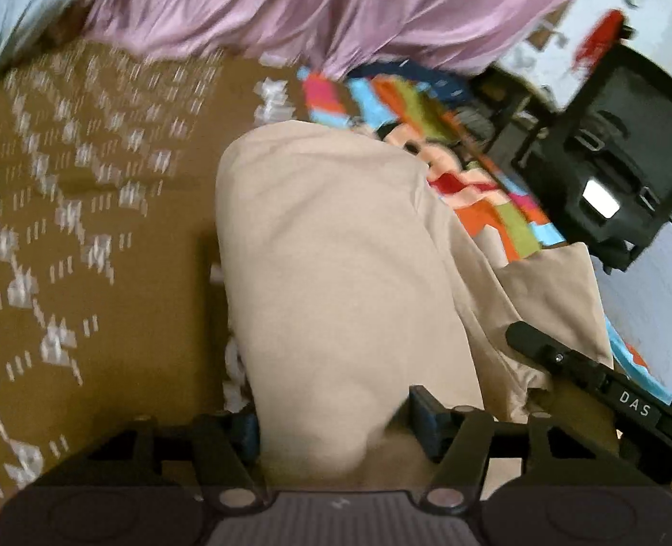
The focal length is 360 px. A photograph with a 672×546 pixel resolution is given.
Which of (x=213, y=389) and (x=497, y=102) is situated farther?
(x=497, y=102)

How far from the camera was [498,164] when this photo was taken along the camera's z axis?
111.1cm

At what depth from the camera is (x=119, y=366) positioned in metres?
0.20

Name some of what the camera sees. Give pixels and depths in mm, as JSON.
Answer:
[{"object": "black chair", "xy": [626, 169], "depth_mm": 710}, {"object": "brown patterned blanket", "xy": [51, 226], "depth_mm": 257}, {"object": "large beige garment", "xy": [339, 274], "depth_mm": 156}]

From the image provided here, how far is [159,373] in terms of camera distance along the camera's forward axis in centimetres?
21.5

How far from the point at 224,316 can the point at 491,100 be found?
131.5cm

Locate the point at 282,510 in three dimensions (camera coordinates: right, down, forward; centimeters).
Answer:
(-1.0, 4.1, 5.2)

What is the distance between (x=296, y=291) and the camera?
146 millimetres

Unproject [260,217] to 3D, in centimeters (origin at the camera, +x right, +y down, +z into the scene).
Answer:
(-3.6, -2.7, 16.5)

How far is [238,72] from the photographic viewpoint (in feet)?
2.32

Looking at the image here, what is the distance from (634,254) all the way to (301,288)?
123.3 cm

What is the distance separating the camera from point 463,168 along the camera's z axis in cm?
69.8

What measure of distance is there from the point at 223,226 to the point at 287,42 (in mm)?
1116

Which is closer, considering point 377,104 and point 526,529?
point 526,529

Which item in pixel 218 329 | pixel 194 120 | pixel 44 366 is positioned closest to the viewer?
pixel 44 366

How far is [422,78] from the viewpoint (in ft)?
3.67

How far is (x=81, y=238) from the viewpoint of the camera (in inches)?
10.38

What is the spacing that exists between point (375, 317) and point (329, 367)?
0.03 meters
